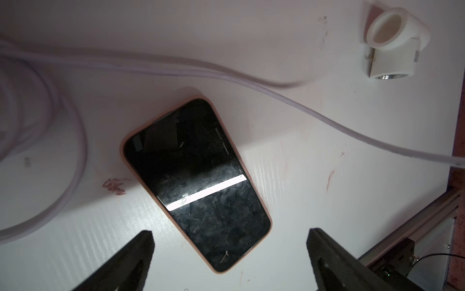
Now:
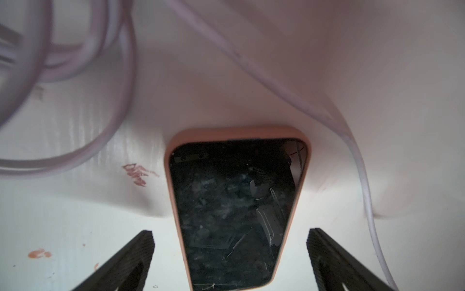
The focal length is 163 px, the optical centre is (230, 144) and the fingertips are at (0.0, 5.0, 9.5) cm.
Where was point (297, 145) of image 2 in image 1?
[201, 103]
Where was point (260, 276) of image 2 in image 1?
[258, 222]
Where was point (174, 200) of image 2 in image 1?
[152, 193]
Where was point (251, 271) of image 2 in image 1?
[247, 221]
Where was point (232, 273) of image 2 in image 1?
[233, 231]
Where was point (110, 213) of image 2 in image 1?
[112, 230]
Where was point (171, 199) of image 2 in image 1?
[149, 192]
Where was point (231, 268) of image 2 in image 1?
[229, 226]
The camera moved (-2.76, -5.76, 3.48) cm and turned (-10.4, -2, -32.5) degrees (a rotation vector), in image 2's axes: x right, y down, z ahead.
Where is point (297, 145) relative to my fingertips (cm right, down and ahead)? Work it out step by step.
Match in image 1: (201, 103)
Lens distortion: small
With the camera's turn undone = (201, 103) rotated by (10.4, 2, 32.5) degrees = (242, 63)
Parallax in y = 63 − 145 = -82 px
Pixels from centre = 63 − 144 = -81 px
Depth = (focal length × move down − pixels from centre × move ahead) / parallax = (163 × (-5.76) − (-81) × 3.48) / (-82) = (-938.88 − (-281.88)) / (-82) = -657 / (-82) = 8.0 cm
Right of the camera = (x − centre x) × depth / focal length = (297 − 230) × 8.0 / 163 = 3.3 cm
Down from the camera = (y − centre y) × depth / focal length = (145 − 144) × 8.0 / 163 = 0.0 cm
Offset = (right, down, depth) − fingertips = (3.3, 0.0, 8.0) − (0.0, 5.0, 9.5) = (3.3, -5.0, -1.5) cm
Between the fingers? no
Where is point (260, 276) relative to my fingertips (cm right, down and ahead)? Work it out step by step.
Match in image 1: (258, 222)
Lens distortion: small
With the camera's turn undone = (258, 222) rotated by (10.4, 2, 32.5) degrees = (226, 194)
Parallax in y = 194 − 276 = -82 px
Pixels from centre = 194 − 144 = 50 px
Depth = (focal length × move down − pixels from centre × move ahead) / parallax = (163 × (-5.76) − 50 × 3.48) / (-82) = (-938.88 − 174) / (-82) = -1112.88 / (-82) = 13.6 cm
Right of the camera ≈ 2.5 cm
Down from the camera ≈ 10.3 cm
Offset = (right, down, depth) − fingertips = (2.5, 10.3, 13.6) − (0.0, 5.0, 9.5) = (2.5, 5.3, 4.1) cm
Between the fingers? no
